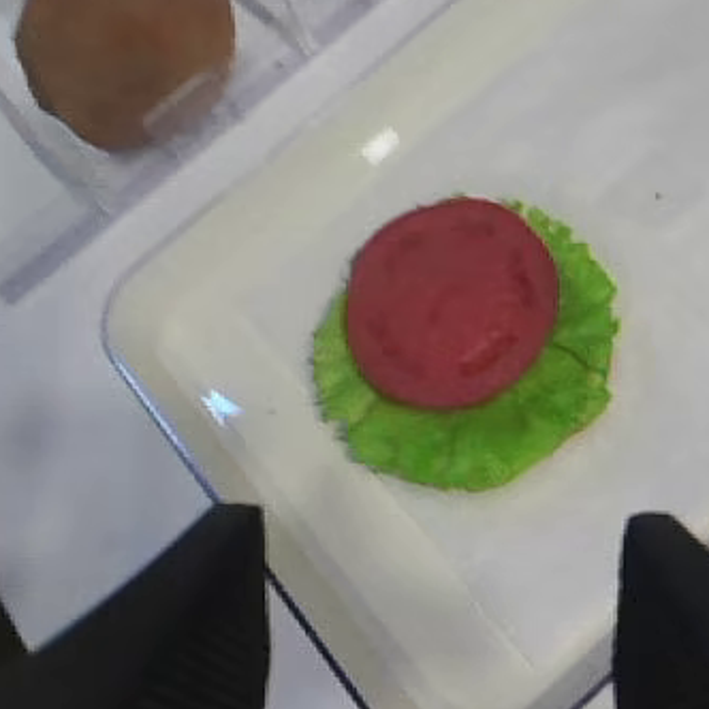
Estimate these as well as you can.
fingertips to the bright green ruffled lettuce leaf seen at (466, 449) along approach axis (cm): 22.4
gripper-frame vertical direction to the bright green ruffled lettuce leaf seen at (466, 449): down
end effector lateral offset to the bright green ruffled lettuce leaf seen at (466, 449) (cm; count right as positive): +0.5
